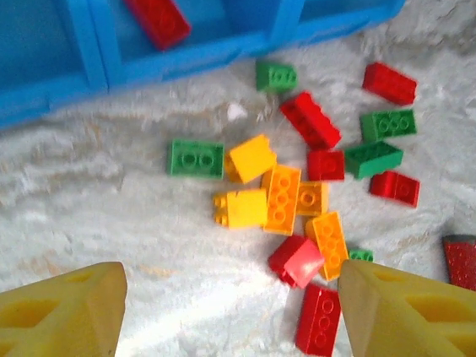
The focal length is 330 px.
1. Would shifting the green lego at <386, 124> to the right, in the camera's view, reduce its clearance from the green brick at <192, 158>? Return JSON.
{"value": "no"}
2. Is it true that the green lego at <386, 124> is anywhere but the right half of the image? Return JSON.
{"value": "no"}
